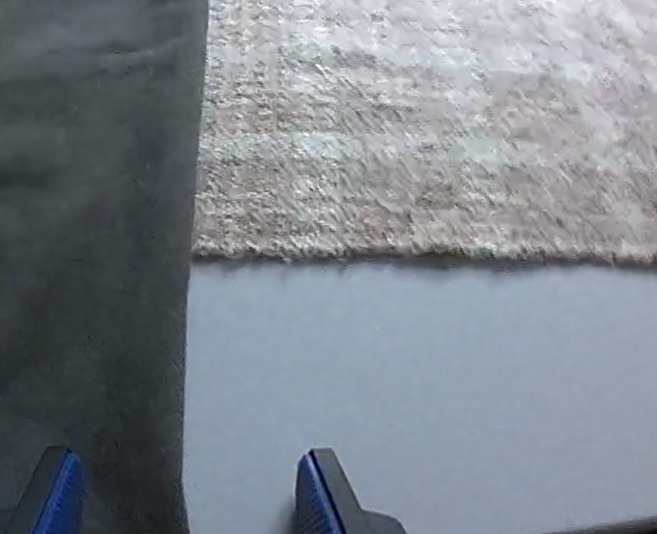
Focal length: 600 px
Question: please estimate depth for the spot at 626,390
(Unit: centimeters) Tell me briefly.
Answer: The range from the camera to the spot at 626,390 is 14.4 cm.

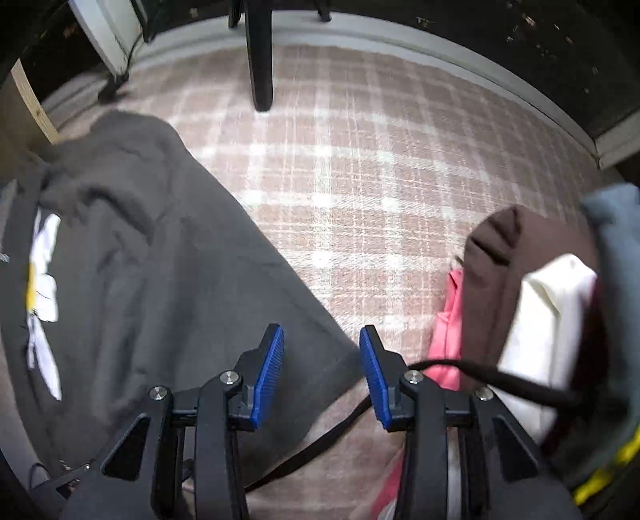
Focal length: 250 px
Question: please estimate depth for the spot at 371,183
(Unit: centimeters) Tell me briefly.
Answer: The range from the camera to the spot at 371,183 is 16.5 cm.

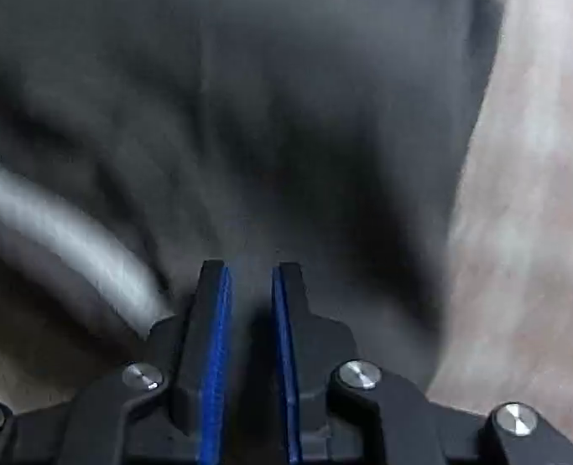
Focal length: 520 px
Question: please estimate depth for the spot at 381,252
(Unit: centimeters) Tell me briefly.
Answer: The range from the camera to the spot at 381,252 is 12.8 cm.

